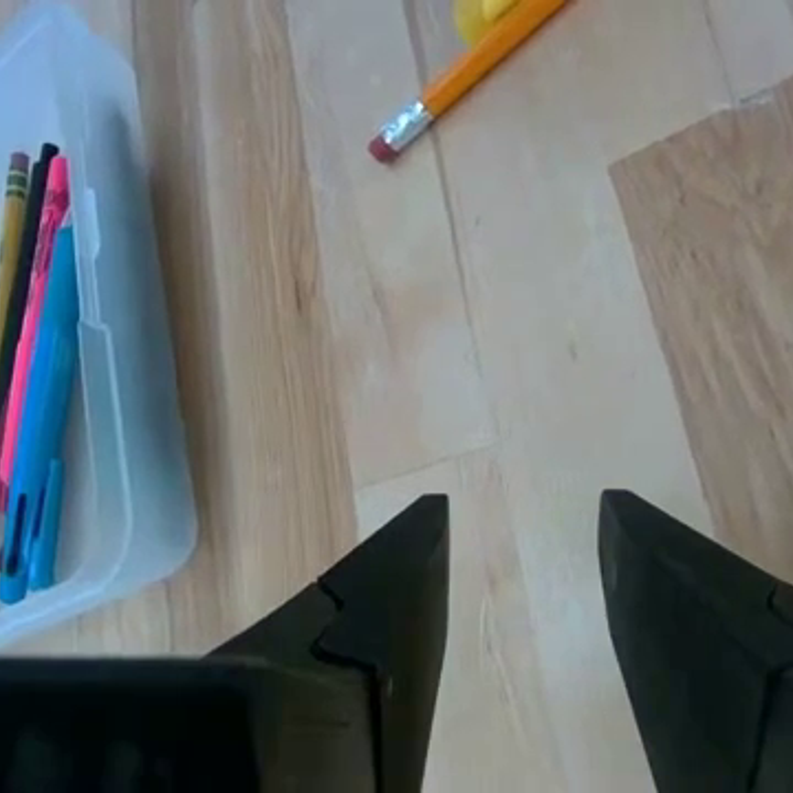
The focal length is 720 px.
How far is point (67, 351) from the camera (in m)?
0.254
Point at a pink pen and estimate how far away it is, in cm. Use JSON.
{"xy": [53, 205], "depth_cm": 27.0}
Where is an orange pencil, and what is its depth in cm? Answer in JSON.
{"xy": [494, 53], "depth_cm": 18.6}
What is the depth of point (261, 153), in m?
0.233
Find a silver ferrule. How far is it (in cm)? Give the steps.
Location: (410, 122)
Edge pixels: (386, 144), (426, 109)
Apparent size = sqrt((426 - 386)^2 + (144 - 109)^2) = 53 px
Actual size ≈ 1.4 cm
Depth = focal length * actual size / apparent size = 720 * 1.4 / 53 = 19.0 cm
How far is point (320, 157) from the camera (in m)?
0.218
